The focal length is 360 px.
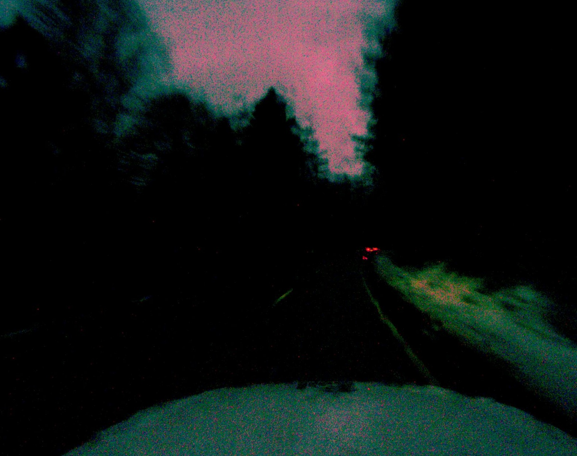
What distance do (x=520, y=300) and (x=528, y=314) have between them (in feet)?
1.96

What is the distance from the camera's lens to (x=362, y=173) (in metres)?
38.9

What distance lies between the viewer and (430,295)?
10495mm

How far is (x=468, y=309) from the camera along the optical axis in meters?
8.08

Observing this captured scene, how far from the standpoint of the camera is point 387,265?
26.1m

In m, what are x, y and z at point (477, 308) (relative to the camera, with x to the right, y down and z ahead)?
(4.44, 1.84, 8.03)

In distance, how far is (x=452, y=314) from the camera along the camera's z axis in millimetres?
7290

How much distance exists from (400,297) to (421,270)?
21.3ft

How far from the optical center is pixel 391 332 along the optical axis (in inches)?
260

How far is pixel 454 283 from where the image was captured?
1078 centimetres

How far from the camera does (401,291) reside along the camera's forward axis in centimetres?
1076

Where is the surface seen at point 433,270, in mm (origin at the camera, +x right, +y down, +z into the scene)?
(6070, 1748, 14495)

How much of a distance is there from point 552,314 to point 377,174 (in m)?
23.0

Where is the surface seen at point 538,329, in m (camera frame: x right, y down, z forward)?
(4.12, 1.63, 5.53)

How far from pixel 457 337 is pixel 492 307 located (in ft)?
9.46

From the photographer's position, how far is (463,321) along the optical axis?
21.3 feet

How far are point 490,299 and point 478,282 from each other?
1.73 m
